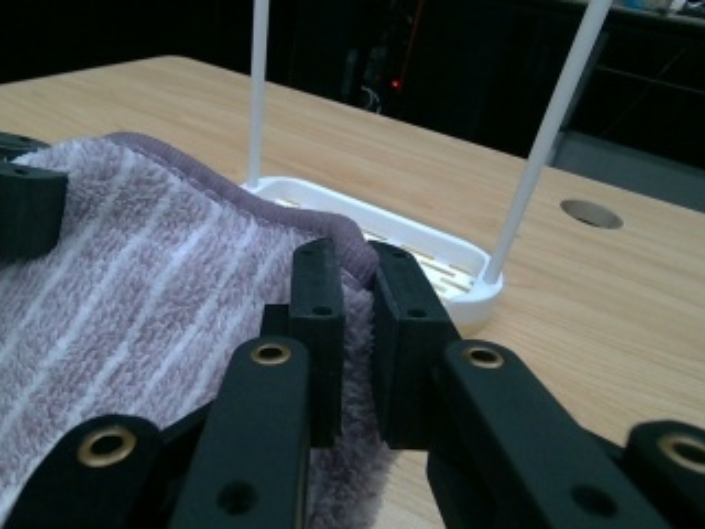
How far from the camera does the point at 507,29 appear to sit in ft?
4.772

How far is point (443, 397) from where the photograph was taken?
0.071m

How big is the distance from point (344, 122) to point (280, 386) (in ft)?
1.595

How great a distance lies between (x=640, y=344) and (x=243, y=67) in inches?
59.18

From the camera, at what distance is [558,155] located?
63.35 inches

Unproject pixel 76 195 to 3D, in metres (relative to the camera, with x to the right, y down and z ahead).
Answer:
(-0.071, -0.018, 0.116)

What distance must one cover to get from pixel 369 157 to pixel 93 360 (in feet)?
1.226

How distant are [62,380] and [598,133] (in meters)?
1.933

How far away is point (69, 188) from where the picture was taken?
0.117 m

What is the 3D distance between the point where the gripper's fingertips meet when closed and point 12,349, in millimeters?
89

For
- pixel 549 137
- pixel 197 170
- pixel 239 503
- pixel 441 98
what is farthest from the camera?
pixel 441 98

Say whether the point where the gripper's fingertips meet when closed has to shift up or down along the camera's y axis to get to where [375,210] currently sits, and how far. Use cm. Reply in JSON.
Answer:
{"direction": "up", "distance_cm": 4.1}

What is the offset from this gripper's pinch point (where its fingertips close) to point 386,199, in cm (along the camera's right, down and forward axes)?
(2.7, -5.7, 26.7)

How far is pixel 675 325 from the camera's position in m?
0.306

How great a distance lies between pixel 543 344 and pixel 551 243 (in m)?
0.123

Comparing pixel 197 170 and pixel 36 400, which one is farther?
pixel 197 170

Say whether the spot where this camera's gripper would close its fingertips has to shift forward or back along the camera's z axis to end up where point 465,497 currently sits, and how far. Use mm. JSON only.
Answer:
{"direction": "back", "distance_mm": 46}

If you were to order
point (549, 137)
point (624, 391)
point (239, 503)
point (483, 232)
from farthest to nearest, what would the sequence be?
point (483, 232), point (624, 391), point (549, 137), point (239, 503)

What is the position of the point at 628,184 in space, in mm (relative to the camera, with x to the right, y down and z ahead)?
(855, -251, 1564)

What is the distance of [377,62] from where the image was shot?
1.968 m

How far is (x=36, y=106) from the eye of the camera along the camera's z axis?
1.385ft

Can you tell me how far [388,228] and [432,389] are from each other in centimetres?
23.3

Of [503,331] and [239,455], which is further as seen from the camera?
[503,331]

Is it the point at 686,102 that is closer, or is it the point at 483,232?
the point at 483,232

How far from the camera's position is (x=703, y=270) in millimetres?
372

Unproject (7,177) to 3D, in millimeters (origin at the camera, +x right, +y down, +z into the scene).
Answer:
(-81, -21, 105)

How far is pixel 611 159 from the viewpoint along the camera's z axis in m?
1.556
